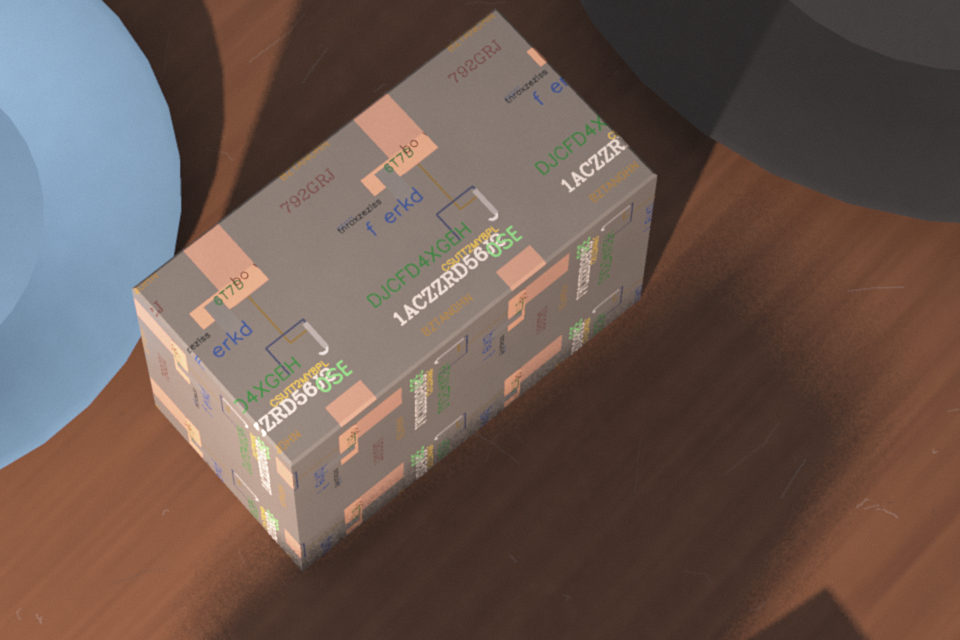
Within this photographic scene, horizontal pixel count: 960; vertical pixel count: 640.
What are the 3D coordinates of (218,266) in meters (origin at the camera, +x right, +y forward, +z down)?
(-0.065, 0.897, -0.013)

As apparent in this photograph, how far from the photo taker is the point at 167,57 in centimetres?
101.2

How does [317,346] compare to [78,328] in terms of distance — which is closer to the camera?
[317,346]

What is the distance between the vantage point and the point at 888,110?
0.997 metres

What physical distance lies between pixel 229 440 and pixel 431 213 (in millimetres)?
79

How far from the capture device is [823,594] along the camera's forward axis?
0.955m

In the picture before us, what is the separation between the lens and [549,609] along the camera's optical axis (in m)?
0.953

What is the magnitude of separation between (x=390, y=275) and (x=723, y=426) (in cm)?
12.3

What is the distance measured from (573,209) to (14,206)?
174 millimetres

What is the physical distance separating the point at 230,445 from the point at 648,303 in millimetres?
131

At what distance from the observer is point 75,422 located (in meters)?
0.971

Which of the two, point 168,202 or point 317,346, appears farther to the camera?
point 168,202

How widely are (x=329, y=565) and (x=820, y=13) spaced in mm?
211

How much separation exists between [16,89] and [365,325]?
16.1 cm

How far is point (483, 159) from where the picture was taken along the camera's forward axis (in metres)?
0.909

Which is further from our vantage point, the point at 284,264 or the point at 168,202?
the point at 168,202

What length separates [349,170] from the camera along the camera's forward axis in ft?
2.977

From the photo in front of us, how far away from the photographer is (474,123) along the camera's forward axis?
2.995 ft

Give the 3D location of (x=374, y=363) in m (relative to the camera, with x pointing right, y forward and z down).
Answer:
(-0.026, 0.888, 0.011)

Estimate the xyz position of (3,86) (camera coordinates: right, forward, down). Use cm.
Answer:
(-13.2, 100.1, -6.5)

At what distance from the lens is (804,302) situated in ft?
3.236
